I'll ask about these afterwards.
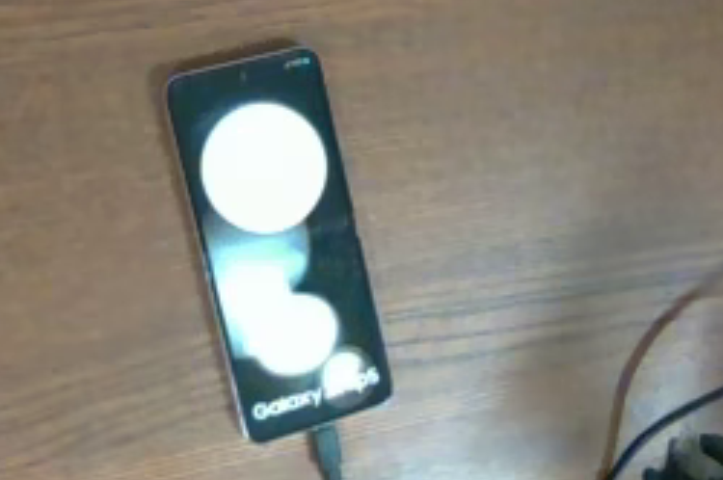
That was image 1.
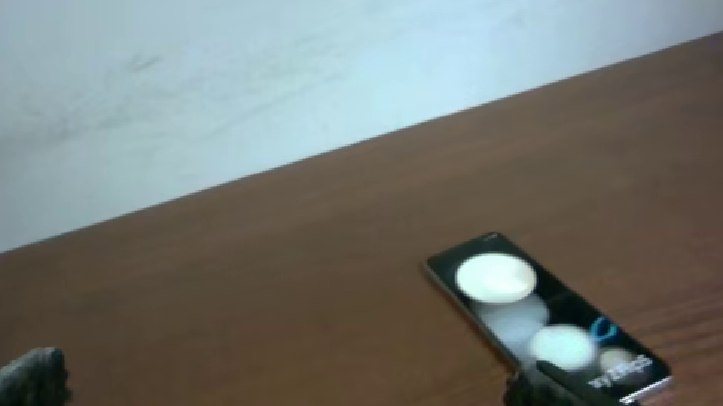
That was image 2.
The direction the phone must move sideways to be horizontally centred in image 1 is right.
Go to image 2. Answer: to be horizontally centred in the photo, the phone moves left.
